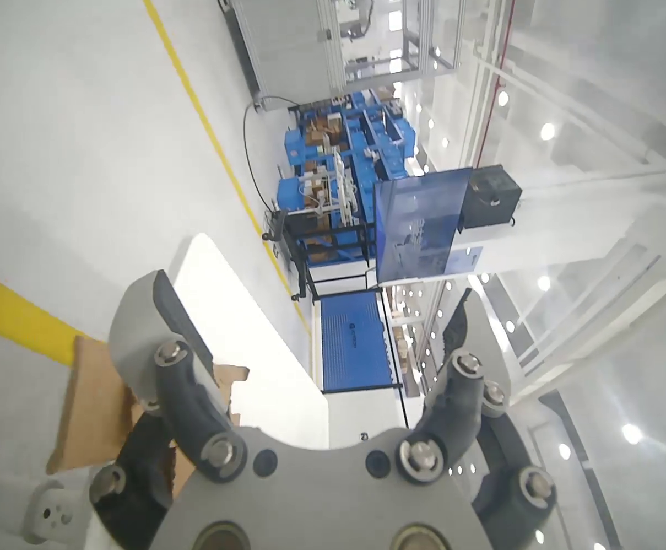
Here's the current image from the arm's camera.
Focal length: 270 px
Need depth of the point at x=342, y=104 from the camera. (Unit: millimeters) I'd say 5358 millimeters.
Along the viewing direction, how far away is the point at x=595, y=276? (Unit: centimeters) 395.5 centimeters or so.
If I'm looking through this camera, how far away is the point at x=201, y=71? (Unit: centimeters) Its depth is about 156.8 centimeters.
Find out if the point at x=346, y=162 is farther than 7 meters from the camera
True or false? False
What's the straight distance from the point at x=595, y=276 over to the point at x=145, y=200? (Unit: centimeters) approx 564.4 centimeters
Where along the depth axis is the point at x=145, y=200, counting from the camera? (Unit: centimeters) Roughly 99.4 centimeters from the viewpoint.
